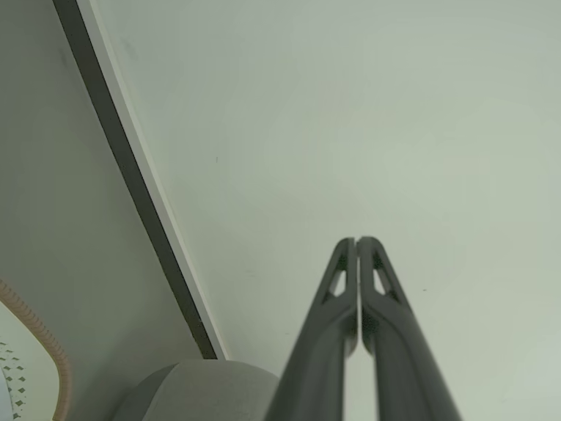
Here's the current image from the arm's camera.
The z-distance from the camera to pixel column 461, row 281 is 74.0 centimetres.
Between pixel column 461, row 281 and pixel column 516, row 237, the distance is 15.5 centimetres.
The camera's distance to pixel column 129, row 416 comes out to 67.3 centimetres.
The distance from the camera to pixel column 516, row 237 is 65.6 centimetres.
Looking through the camera, pixel column 52, row 137 is about 64.0 centimetres away.
